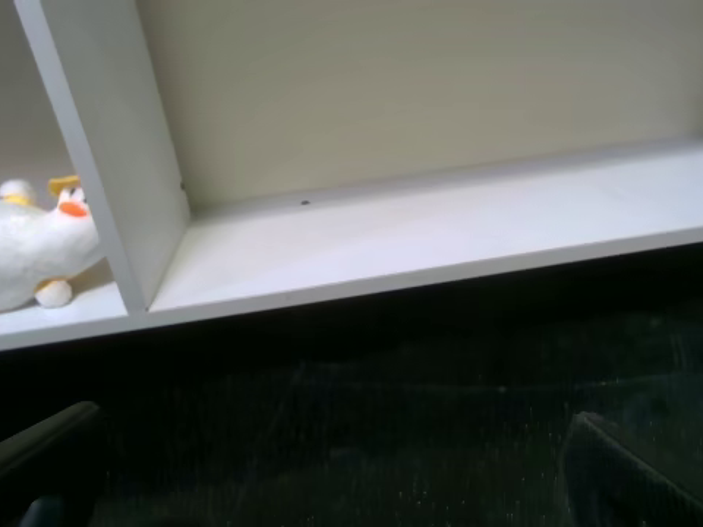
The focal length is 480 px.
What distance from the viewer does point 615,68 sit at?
487 mm

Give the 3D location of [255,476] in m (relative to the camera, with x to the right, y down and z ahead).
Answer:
(-0.059, 0.131, 0.290)

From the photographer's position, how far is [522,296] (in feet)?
1.376

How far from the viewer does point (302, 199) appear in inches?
18.45

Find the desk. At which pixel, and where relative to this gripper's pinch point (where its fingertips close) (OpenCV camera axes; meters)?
(456,395), offset (0.075, 0.060, 0.231)

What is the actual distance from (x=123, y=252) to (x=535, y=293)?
0.327m

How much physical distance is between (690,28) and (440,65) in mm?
254

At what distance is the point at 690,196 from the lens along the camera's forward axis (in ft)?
1.271

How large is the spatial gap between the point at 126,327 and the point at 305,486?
155 millimetres

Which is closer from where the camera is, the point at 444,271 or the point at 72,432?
the point at 72,432

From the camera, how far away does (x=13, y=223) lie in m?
0.305

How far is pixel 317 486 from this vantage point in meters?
0.280

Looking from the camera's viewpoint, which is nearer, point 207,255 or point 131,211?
point 131,211

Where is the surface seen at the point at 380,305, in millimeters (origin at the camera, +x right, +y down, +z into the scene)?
(25, 38, 435)

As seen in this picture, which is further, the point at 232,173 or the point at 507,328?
the point at 232,173

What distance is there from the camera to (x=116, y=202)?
287 mm

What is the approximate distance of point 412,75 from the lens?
45.7 centimetres

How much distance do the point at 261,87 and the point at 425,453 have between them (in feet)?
1.110
